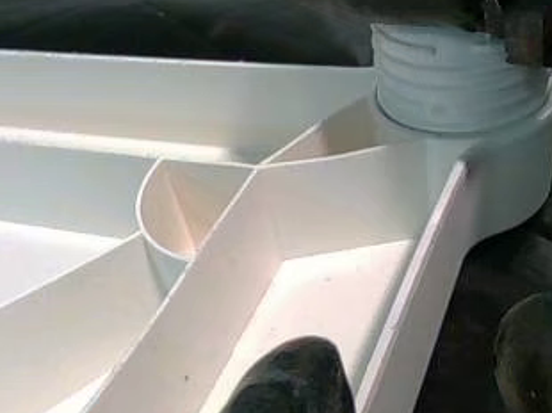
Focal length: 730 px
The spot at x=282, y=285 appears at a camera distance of 0.19 m.
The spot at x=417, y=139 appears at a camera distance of 0.18 m.
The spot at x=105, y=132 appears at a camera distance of 0.26 m.
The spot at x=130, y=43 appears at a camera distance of 0.32 m.
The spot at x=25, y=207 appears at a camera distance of 0.23 m.
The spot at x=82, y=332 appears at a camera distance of 0.18 m.
